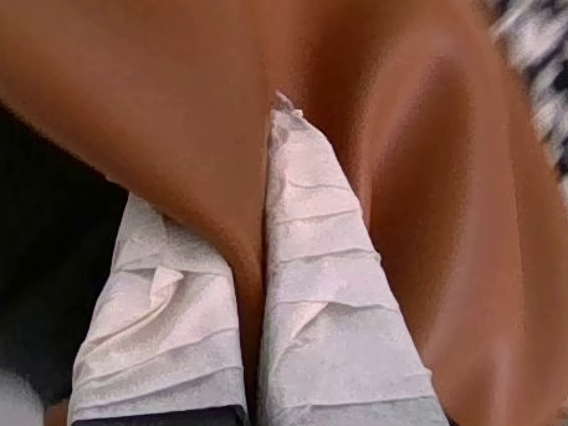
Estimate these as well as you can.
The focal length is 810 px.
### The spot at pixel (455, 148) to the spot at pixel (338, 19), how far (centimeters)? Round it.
Approximately 3 centimeters.

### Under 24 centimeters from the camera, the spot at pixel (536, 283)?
Yes.

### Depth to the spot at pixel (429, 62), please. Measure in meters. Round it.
0.15 meters from the camera.

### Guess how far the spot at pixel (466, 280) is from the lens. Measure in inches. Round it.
The camera is 6 inches from the spot at pixel (466, 280).

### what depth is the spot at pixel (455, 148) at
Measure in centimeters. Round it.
The camera is 15 centimeters from the spot at pixel (455, 148).

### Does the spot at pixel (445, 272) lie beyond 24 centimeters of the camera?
No.

